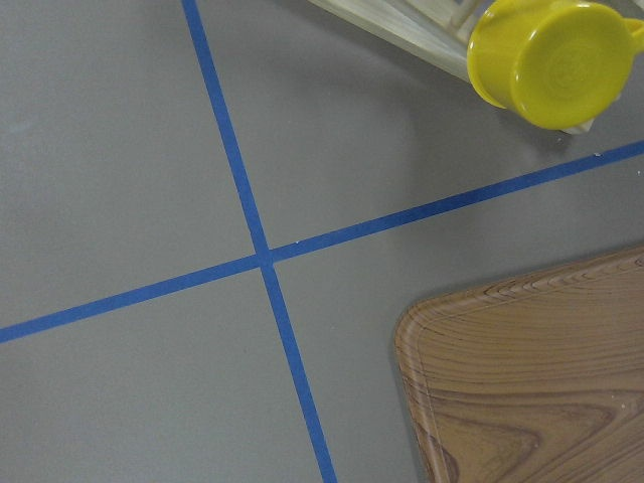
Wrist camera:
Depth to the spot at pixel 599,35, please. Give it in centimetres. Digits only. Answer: 24.1
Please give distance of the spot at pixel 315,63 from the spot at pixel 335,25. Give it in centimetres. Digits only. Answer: 3.2
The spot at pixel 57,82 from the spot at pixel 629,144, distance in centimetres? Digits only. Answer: 42.8
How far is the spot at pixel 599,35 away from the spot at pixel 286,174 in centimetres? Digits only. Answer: 20.7
